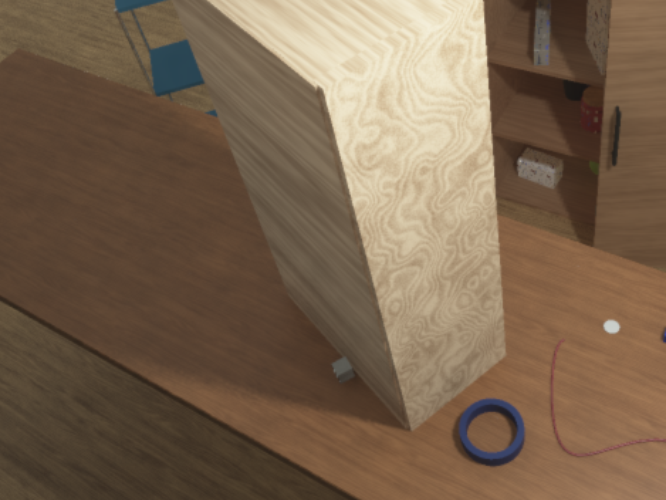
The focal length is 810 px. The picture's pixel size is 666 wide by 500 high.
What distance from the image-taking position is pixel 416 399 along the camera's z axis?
1198 mm

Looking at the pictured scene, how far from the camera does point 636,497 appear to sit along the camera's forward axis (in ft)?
3.67

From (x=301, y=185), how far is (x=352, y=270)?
0.400 ft

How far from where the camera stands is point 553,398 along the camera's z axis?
1232 millimetres

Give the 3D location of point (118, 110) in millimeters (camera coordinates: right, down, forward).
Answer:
(-498, -326, 1892)

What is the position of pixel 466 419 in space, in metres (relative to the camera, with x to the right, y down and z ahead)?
(0.200, 0.253, 1.216)

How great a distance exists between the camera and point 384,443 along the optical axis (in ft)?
4.09

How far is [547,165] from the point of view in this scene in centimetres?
239.4

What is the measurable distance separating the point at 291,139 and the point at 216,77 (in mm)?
184

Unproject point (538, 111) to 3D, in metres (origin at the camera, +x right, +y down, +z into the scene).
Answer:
(0.594, -0.399, 2.271)

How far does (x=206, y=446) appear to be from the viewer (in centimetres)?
213.4

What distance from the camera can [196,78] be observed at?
86.62 inches

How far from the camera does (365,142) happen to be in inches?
31.67

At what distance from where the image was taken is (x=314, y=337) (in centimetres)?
139.1
